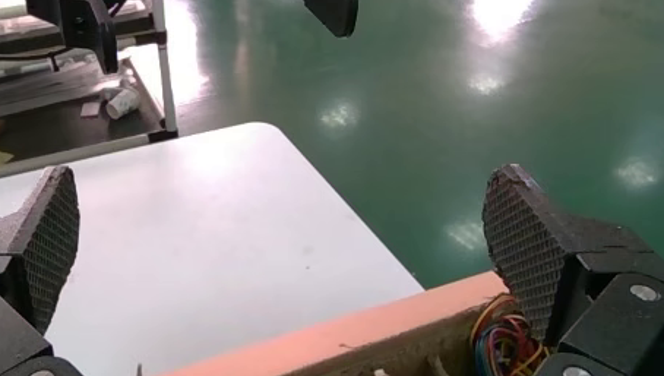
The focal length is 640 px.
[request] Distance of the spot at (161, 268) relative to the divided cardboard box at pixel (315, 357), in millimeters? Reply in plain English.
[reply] Going straight from the divided cardboard box at pixel (315, 357) to the spot at (161, 268) covers 467 millimeters.
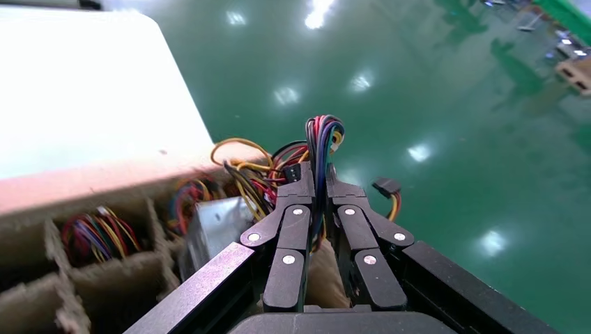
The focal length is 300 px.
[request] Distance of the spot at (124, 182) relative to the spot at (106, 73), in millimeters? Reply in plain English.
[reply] Going straight from the spot at (106, 73) to the spot at (124, 182) covers 528 millimeters.
